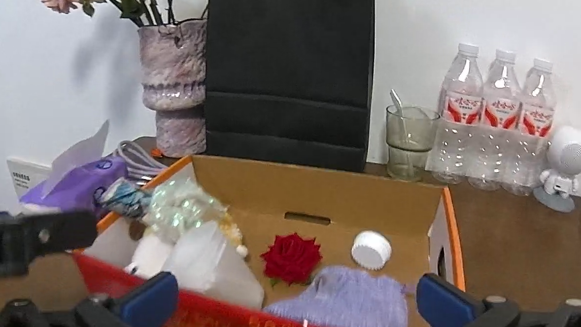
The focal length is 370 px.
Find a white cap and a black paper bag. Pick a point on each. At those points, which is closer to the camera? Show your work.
White cap: at (370, 249), depth ≈ 36.6 cm
Black paper bag: at (290, 59), depth ≈ 50.2 cm
Comparison: 36.6 < 50.2
Answer: white cap
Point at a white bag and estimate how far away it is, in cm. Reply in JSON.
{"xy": [208, 266], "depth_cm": 26.8}
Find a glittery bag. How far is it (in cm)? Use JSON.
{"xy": [184, 210], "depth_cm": 30.8}
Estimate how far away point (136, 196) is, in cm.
34.8
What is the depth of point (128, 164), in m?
0.556
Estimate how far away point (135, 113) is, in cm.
76.5
